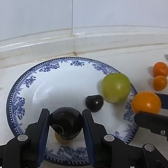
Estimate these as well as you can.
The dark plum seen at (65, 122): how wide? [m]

0.027 m.

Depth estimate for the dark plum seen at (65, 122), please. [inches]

4.2 in.

